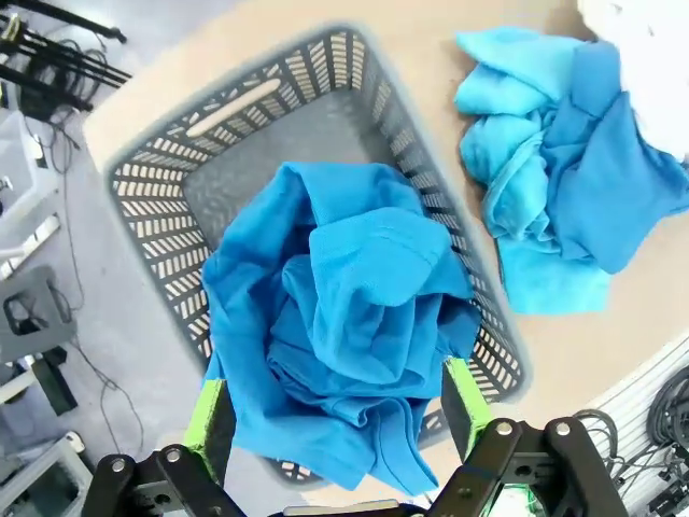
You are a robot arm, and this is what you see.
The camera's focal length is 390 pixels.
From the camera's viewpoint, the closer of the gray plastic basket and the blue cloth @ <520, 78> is the blue cloth.
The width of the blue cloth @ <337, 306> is 22 centimeters.
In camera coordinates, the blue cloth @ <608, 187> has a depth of 26 centimeters.
